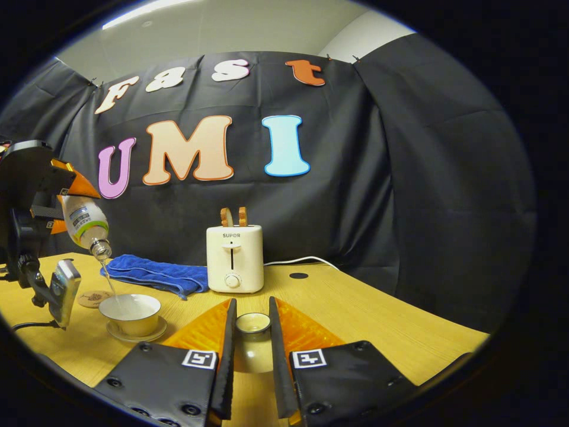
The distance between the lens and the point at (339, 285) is 18 in.
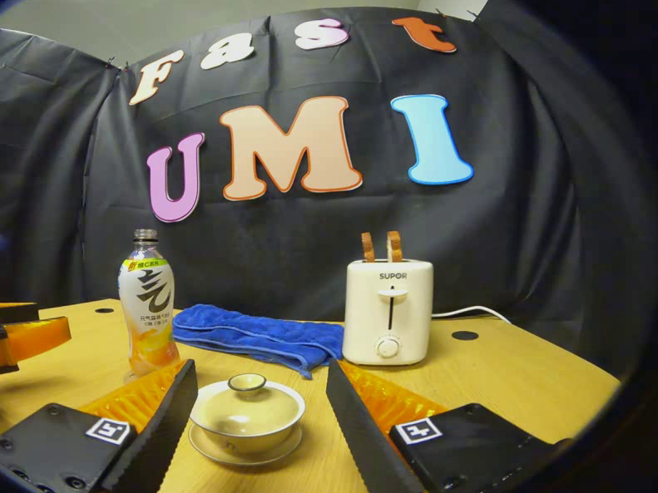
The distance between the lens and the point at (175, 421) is 3 in.
